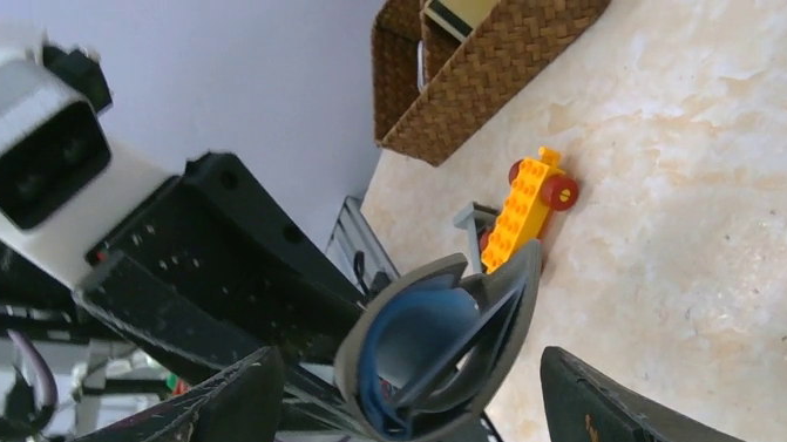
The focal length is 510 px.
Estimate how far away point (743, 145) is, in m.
0.290
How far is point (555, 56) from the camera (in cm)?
43.9
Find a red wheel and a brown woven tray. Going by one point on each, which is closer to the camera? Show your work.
Red wheel: at (558, 192), depth ≈ 38.5 cm
Brown woven tray: at (479, 70), depth ≈ 44.8 cm
Comparison: 38.5 < 44.8
Closer: red wheel
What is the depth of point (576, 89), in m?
0.412
